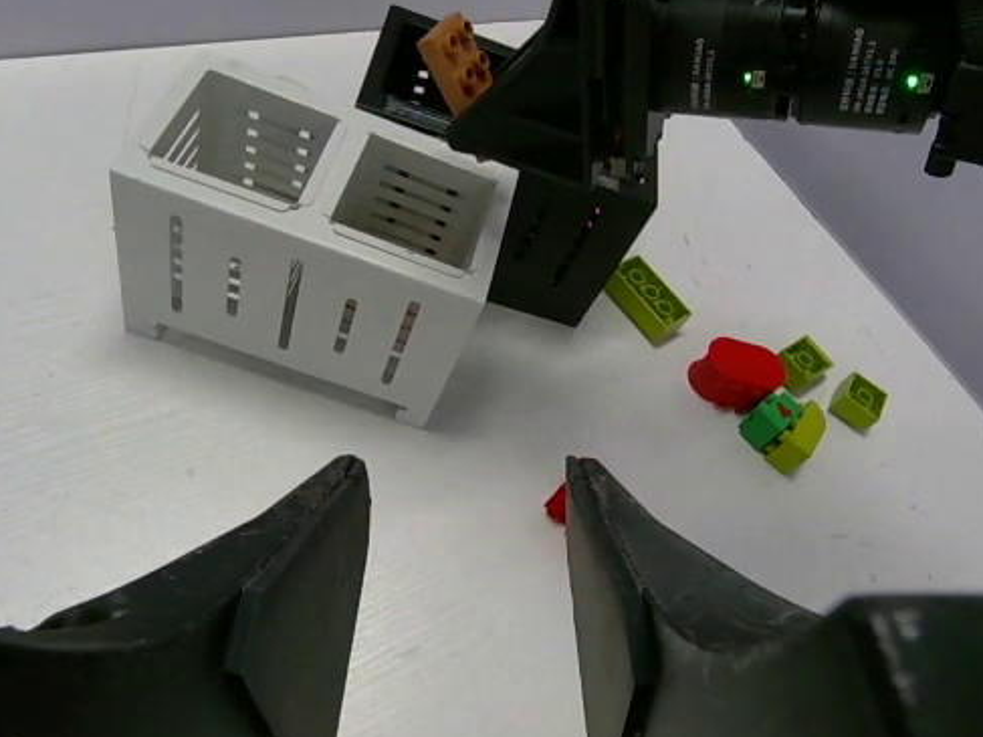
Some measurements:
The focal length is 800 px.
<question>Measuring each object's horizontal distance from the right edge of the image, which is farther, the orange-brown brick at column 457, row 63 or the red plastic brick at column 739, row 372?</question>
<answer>the orange-brown brick</answer>
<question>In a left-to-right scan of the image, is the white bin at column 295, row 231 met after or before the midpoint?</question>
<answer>before</answer>
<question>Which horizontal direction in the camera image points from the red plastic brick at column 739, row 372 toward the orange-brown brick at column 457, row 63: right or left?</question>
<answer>left</answer>
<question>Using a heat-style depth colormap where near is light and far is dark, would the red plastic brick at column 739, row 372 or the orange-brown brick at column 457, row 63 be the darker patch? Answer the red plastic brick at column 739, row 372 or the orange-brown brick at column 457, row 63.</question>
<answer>the red plastic brick</answer>
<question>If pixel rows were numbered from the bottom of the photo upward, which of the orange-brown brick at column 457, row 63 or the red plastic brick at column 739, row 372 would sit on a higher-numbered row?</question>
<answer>the orange-brown brick</answer>
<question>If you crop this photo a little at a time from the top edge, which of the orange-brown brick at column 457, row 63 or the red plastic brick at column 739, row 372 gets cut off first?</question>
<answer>the orange-brown brick</answer>
